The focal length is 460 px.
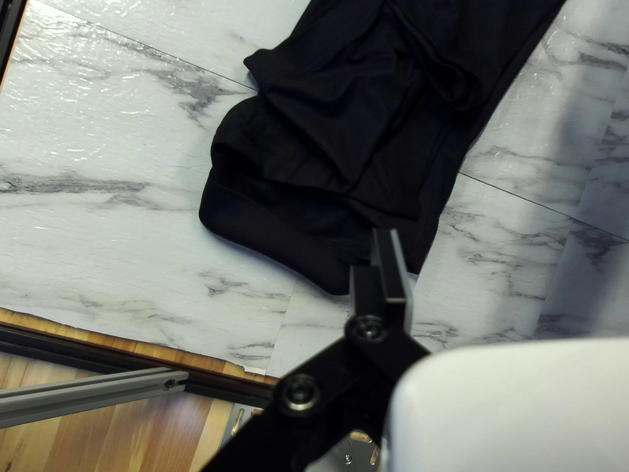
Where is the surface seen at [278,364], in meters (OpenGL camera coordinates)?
(-0.038, -0.137, -0.493)

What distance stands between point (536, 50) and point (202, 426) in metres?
0.557

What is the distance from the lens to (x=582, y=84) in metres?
0.538

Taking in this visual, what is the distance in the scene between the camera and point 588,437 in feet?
0.199

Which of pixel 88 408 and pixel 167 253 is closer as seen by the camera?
pixel 88 408

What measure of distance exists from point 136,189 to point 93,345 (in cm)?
15.5

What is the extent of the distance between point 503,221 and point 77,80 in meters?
0.466

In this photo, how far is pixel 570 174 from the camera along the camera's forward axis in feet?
1.798

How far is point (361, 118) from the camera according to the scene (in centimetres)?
45.4

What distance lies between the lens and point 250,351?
485mm

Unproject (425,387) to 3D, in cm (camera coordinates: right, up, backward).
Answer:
(1.7, -2.4, -7.1)

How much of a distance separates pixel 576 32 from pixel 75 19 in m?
0.531

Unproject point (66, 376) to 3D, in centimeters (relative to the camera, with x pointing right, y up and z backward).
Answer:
(-23.6, -13.5, -44.9)

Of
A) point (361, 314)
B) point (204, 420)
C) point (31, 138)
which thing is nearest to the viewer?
point (361, 314)

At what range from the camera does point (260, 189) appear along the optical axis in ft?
1.477

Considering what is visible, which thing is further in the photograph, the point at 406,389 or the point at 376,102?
the point at 376,102

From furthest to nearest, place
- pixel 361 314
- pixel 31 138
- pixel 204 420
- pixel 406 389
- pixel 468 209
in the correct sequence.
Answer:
1. pixel 468 209
2. pixel 204 420
3. pixel 31 138
4. pixel 361 314
5. pixel 406 389

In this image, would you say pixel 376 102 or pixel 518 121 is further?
pixel 518 121

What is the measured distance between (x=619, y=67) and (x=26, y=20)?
63.3 centimetres

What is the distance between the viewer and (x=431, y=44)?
45.5cm

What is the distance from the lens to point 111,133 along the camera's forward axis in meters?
0.433

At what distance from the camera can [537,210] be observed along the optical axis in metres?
0.544

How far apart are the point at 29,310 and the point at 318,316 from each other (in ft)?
0.899
